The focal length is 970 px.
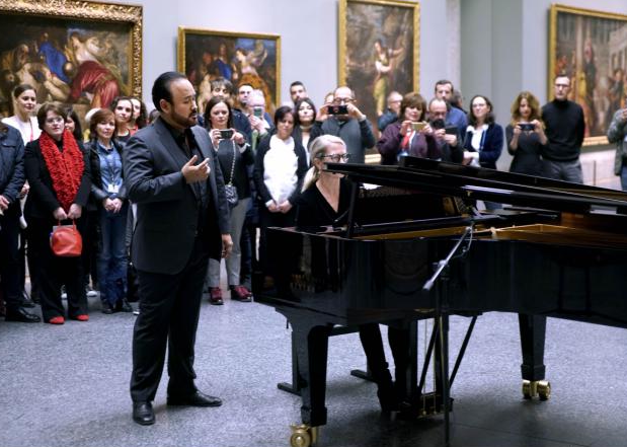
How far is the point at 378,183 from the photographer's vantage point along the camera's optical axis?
4.65 meters

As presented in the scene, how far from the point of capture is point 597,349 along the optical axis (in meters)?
6.93

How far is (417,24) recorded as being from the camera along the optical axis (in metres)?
13.4

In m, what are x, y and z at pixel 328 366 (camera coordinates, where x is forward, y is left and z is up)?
(6.39, -0.10, -0.95)

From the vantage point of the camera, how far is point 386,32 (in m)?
12.9

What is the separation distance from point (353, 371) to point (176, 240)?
1.74 m

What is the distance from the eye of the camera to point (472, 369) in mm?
6318

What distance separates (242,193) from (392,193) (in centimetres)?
373

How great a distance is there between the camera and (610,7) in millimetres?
17057

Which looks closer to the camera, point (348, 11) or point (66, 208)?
point (66, 208)

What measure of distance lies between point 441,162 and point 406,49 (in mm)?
8502

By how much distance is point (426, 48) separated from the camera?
13.6 m

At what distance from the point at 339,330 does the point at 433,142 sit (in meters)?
4.10

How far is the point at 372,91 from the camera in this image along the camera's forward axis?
1267 centimetres

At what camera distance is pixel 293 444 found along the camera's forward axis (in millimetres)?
4791

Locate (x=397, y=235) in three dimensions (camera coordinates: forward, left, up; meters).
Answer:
(5.04, -0.44, -0.06)

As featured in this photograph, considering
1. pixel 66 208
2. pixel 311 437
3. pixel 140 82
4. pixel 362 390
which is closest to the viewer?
pixel 311 437

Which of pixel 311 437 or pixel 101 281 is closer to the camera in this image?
pixel 311 437

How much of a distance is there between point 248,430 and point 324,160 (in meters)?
1.66

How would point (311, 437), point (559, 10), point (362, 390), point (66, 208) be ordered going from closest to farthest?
point (311, 437) → point (362, 390) → point (66, 208) → point (559, 10)

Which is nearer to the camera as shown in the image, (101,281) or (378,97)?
(101,281)

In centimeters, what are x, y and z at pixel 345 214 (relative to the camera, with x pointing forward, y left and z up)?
(525, -18, 5)

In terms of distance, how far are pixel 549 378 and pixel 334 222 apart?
1.98 m
